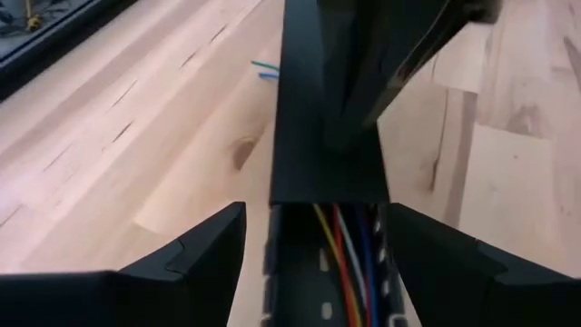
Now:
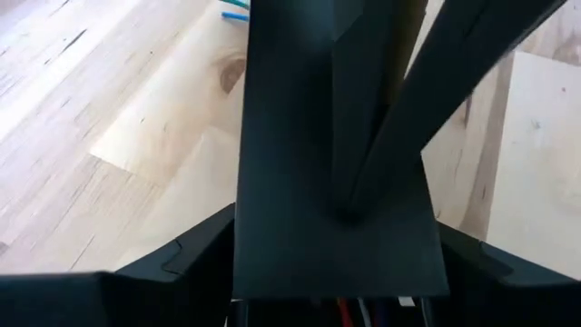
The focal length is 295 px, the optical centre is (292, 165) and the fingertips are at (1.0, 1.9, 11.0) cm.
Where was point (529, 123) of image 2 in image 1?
[487, 186]
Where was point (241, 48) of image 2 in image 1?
[251, 132]
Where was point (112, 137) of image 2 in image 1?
[149, 209]
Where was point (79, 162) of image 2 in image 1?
[123, 231]
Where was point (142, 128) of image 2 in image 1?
[172, 201]
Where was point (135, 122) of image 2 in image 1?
[167, 196]
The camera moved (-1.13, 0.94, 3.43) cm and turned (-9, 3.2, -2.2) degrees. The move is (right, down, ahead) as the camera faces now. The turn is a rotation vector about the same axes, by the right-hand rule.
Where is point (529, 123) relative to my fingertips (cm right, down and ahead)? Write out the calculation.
Same point in image 1: (487, 186)
Lens distortion: small
Without the rotation = (487, 186) rotated by (9, -3.2, 2.2) degrees = (464, 147)
Disparity in x = 464 - 529 = -65 px
Pixels from centre = 464 - 292 = 172 px
Depth = (focal length * move right - pixels from centre * move ahead) / disparity = (295 * (-1.13) - 172 * 3.43) / (-65) = (-333.35 - 589.96) / (-65) = -923.31 / (-65) = 14.2 cm
Right of the camera ≈ 11.6 cm
Down from the camera ≈ -2.0 cm
From the fingertips = (right, down, depth) - fingertips = (11.6, -2.0, 14.2) - (1.0, 1.9, 11.0) = (10.6, -3.9, 3.2) cm
Between the fingers? no
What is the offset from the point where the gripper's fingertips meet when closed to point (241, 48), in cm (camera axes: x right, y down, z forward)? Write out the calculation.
Same point in image 1: (251, 132)
Lens distortion: small
Without the rotation = (251, 132) rotated by (9, -3.2, 2.2) degrees = (235, 81)
Disparity in y = 81 - 48 = 33 px
Pixels from centre = 81 - 165 = -84 px
Depth = (focal length * move down - pixels from centre * move ahead) / disparity = (295 * 0.94 - (-84) * 3.43) / 33 = (277.3 - (-288.12)) / 33 = 565.42 / 33 = 17.1 cm
Right of the camera = (x - centre x) * depth / focal length = (241 - 292) * 17.1 / 295 = -3.0 cm
Down from the camera = (y - centre y) * depth / focal length = (48 - 165) * 17.1 / 295 = -6.8 cm
From the fingertips = (right, down, depth) - fingertips = (-3.0, -6.8, 17.1) - (1.0, 1.9, 11.0) = (-4.0, -8.7, 6.1) cm
Between the fingers? no
